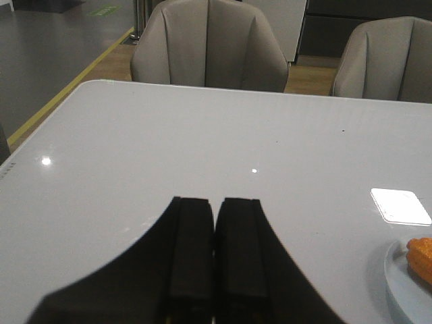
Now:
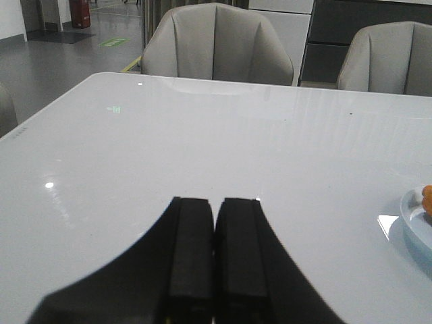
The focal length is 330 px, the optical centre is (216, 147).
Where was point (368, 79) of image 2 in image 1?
[364, 80]
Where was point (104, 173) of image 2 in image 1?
[93, 223]
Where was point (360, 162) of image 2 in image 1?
[348, 198]
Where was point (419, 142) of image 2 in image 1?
[409, 168]
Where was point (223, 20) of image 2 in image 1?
[215, 15]
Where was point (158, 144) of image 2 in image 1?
[148, 180]
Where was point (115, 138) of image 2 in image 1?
[104, 172]
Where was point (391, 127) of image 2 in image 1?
[383, 149]
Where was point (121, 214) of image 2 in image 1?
hidden
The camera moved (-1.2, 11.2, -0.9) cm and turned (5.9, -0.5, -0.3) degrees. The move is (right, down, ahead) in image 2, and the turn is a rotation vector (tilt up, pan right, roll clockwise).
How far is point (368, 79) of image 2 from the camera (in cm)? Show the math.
Match in image 1: (364, 80)
Lens distortion: small
Without the rotation = (364, 80) rotated by (-5.9, 0.5, 0.3) degrees = (365, 115)
Shift in y = 115 - 79 = 36 px
Pixels from centre = 115 - 147 = -32 px
Depth = (focal length × move down - pixels from centre × move ahead) / shift = (330 × 11.2 - (-32) × (-0.9)) / 36 = (3696 - 28.8) / 36 = 3667.2 / 36 = 101.9 cm
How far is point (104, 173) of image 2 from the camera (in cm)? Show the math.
Match in image 1: (93, 223)
Lens distortion: small
Without the rotation = (93, 223) rotated by (-5.9, 0.5, 0.3) degrees = (92, 259)
Shift in y = 259 - 173 = 86 px
Pixels from centre = 259 - 147 = 112 px
Depth = (focal length × move down - pixels from centre × move ahead) / shift = (330 × 11.2 - 112 × (-0.9)) / 86 = (3696 - (-100.8)) / 86 = 3796.8 / 86 = 44.1 cm
